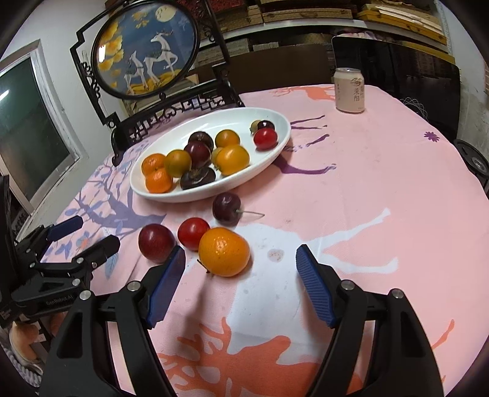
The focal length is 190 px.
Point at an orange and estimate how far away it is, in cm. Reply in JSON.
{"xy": [223, 250], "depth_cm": 12.8}
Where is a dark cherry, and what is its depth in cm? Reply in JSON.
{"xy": [194, 178], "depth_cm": 20.2}
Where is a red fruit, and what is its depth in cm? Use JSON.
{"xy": [156, 242], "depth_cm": 15.5}
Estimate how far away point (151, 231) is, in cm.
15.8
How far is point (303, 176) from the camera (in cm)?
20.6
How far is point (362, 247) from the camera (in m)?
0.127
